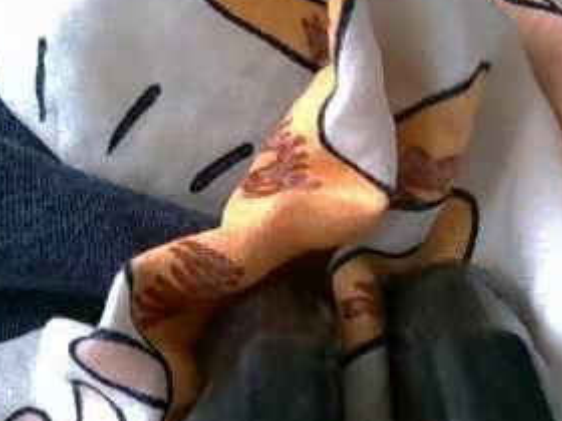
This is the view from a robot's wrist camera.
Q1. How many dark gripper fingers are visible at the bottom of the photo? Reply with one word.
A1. Two

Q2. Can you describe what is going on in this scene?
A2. Two dark gripper fingers reach up from the bottom of the view into a crumpled, light-coloured printed fabric. The fabric has orange areas with brown markings and bold black outlines. Some dark blue fabric shows at the left.

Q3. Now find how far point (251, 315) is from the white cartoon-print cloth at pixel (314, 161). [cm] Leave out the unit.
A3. 1.7

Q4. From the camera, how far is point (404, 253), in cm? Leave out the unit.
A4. 8.6

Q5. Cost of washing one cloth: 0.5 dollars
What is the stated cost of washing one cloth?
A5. 0.5 dollars

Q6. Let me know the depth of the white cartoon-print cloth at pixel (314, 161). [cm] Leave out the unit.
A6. 8.2

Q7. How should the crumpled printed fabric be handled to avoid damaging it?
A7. Grip a fold and lift gently

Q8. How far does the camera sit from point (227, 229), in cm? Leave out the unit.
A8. 8.1

